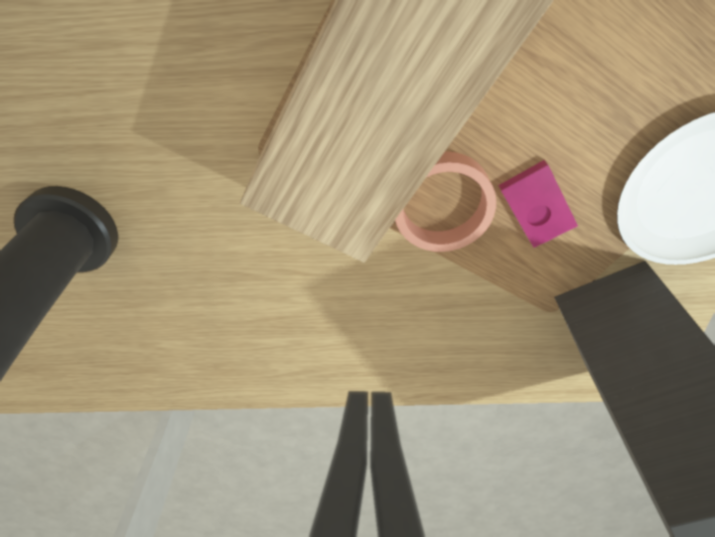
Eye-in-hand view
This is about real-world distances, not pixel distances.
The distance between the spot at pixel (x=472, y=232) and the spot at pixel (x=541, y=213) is 7.0cm.
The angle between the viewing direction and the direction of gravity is 36 degrees.
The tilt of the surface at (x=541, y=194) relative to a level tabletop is 0 degrees.
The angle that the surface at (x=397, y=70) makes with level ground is 0 degrees.
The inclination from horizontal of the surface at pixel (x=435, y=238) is 90 degrees.
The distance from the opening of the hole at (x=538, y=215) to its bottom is 0.5cm.
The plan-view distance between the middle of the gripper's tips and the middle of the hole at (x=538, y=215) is 20.3cm.
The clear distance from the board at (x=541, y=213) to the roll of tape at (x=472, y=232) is 0.7cm.
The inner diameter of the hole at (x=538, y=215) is 2.3cm.
